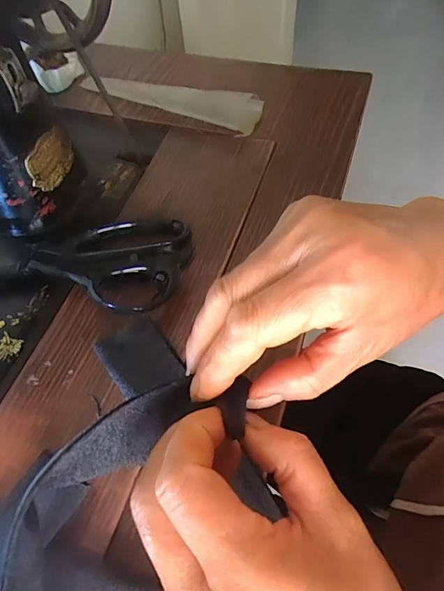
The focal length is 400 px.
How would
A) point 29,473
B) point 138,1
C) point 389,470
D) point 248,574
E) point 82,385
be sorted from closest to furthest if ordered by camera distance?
point 248,574 < point 29,473 < point 82,385 < point 389,470 < point 138,1

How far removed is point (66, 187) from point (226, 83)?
0.706ft

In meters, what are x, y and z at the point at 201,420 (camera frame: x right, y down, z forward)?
(-0.008, 0.047, 0.150)

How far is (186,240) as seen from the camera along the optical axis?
1.000 feet

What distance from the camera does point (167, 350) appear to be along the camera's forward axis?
263 mm

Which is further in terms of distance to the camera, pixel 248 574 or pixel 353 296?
pixel 353 296

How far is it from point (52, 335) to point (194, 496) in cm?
20.0

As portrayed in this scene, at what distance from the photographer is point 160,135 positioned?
395mm

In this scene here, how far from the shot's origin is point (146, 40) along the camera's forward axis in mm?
957

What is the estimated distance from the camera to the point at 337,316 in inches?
5.42

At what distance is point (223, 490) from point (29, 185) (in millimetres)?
278

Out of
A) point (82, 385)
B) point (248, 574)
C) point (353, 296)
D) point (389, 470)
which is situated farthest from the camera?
point (389, 470)

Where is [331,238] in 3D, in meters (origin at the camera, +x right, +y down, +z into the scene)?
(0.038, -0.020, 0.139)

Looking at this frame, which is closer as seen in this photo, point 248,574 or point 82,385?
point 248,574

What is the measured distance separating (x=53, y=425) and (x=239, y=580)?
0.574ft

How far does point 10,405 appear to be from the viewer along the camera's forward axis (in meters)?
0.26

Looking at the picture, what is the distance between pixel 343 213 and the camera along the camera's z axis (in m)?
0.15

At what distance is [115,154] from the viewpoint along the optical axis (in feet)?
1.25

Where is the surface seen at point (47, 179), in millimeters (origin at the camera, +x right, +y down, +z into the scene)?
(-138, -91, 316)

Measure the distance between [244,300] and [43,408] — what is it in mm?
176

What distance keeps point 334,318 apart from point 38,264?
23.8 cm

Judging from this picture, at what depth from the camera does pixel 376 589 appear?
0.13 meters

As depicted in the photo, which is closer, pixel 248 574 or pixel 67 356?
pixel 248 574
